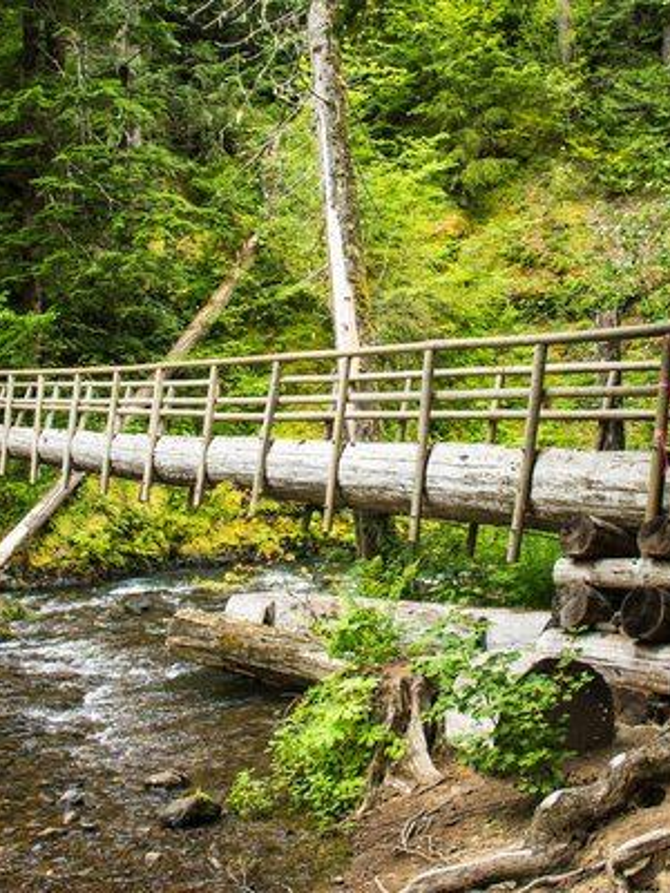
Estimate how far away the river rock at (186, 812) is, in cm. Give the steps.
Edge pixels: (158, 818), (221, 803)
Actual span ~ 42.5 cm
Span in pixels = sqrt((221 - 158)**2 + (818 - 803)**2) = 65 px
Focal length ~ 960 px
Distance = focal length * actual span / span in pixels = 960 * 42.5 / 65 = 627.7 cm
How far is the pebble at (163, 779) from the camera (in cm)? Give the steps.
Edge pixels: (142, 784), (187, 776)
Actual span ~ 33.5 cm
Span in pixels = sqrt((187 - 142)**2 + (784 - 776)**2) = 46 px
Distance = focal length * actual span / span in pixels = 960 * 33.5 / 46 = 699.1 cm
